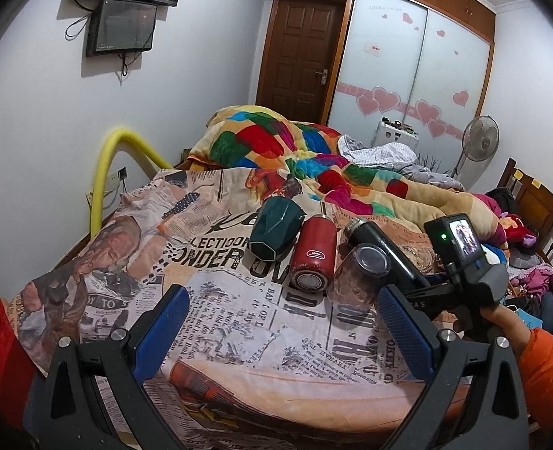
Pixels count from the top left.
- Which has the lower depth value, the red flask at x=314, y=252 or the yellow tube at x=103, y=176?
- The red flask sits closer.
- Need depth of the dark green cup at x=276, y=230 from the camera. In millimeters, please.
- The depth is 321 mm.
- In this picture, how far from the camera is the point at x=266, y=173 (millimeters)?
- About 609 mm.
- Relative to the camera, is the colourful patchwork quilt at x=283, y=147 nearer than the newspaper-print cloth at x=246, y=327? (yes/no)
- no
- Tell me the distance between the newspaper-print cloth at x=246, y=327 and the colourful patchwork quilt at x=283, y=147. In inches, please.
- They're about 26.6 in apart.
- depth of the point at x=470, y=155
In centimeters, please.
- Roughly 126.3 cm.
